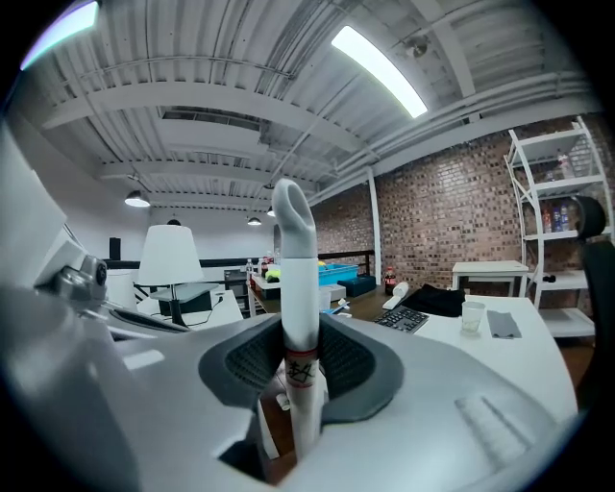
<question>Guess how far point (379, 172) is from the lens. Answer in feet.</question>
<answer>7.8 feet.</answer>
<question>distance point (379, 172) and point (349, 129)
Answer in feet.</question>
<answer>3.1 feet.</answer>
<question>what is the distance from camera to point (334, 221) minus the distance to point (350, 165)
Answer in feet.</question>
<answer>2.9 feet.</answer>
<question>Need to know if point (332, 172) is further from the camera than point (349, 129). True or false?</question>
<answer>True.</answer>
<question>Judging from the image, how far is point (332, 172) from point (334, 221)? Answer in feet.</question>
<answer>3.7 feet.</answer>
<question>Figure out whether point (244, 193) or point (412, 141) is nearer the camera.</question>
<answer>Point (412, 141).</answer>
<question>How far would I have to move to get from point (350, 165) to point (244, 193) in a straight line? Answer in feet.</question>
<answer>11.0 feet.</answer>
